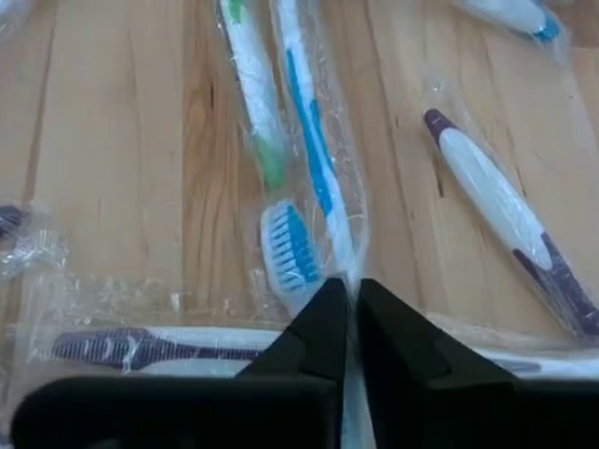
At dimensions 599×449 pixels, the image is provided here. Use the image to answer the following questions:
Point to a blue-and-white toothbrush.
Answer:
[311, 150]

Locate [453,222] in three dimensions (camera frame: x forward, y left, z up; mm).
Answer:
(145, -56, 1)

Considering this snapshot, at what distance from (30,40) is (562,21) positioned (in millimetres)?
228

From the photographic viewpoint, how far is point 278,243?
0.124 m

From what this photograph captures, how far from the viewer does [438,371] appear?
0.059m

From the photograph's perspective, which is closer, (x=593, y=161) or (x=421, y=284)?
(x=421, y=284)

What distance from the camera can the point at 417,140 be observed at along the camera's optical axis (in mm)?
154

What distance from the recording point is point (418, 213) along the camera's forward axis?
5.66 inches

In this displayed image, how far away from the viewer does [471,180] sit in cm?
14.6

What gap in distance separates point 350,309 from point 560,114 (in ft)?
0.479

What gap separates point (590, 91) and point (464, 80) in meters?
0.064

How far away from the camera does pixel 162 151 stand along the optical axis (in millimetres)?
135

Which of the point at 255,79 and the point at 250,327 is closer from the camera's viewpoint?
the point at 250,327

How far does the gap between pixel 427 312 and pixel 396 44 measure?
111 millimetres

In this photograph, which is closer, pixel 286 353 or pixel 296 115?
pixel 286 353

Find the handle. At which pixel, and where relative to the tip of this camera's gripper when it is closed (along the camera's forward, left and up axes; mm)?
(295,75), offset (39, 16, 73)

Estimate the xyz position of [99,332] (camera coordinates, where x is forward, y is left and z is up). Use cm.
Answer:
(11.3, 5.5, -3.0)

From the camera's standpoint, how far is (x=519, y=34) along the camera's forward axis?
7.19 inches

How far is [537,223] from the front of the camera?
146 millimetres
